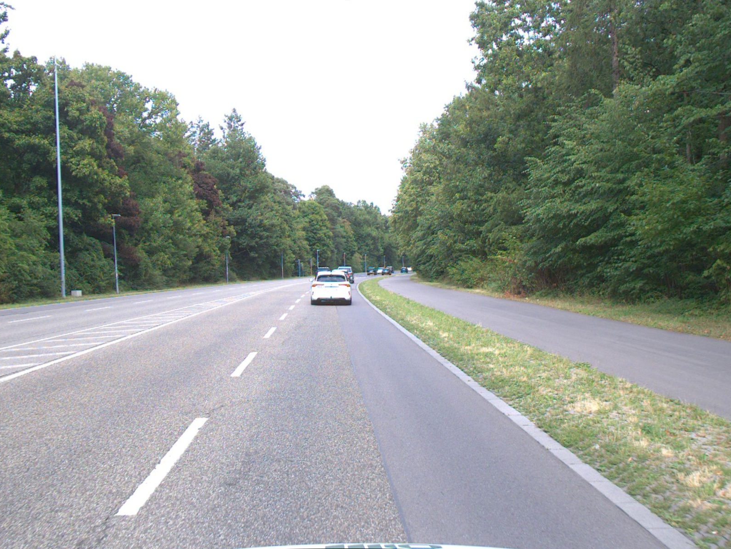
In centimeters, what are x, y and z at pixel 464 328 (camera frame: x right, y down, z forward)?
(237, 123, 1778)

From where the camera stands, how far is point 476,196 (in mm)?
44984

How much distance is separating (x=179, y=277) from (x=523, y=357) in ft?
204

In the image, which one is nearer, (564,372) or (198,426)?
(198,426)

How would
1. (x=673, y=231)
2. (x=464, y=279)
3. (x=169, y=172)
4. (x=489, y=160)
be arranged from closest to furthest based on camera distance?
(x=673, y=231), (x=464, y=279), (x=489, y=160), (x=169, y=172)

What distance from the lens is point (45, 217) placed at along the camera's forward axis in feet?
137

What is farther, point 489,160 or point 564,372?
point 489,160

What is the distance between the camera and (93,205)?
48988 millimetres

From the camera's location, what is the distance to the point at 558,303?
26.1 metres

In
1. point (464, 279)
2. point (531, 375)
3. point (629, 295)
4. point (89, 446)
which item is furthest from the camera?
point (464, 279)

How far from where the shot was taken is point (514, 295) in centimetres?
3199

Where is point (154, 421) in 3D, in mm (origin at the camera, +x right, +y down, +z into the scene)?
(-2141, 1417, 7438)

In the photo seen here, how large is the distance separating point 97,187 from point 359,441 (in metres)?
45.0

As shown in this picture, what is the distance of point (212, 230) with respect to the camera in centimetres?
7651

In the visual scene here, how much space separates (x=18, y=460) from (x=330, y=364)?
6.21 m

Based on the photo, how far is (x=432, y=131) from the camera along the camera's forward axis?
79348 mm

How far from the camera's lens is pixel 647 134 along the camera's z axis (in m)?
23.7

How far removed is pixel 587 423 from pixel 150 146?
7077 cm

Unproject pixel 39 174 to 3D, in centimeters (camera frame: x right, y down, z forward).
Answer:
(-2148, -631, 4807)

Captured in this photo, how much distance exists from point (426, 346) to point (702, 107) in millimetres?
11895

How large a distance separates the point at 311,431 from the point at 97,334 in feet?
38.7

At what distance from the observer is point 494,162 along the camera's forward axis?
1878 inches

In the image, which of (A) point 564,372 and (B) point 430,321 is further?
(B) point 430,321
